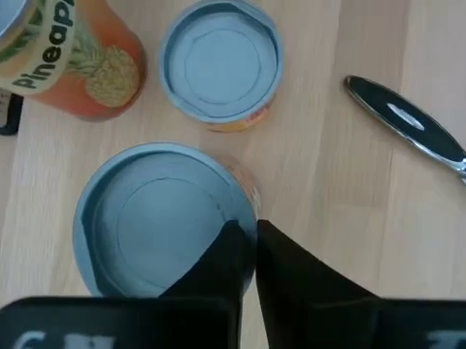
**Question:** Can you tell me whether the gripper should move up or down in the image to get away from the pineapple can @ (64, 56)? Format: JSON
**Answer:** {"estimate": "down"}

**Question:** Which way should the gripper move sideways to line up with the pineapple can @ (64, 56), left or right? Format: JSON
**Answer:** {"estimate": "left"}

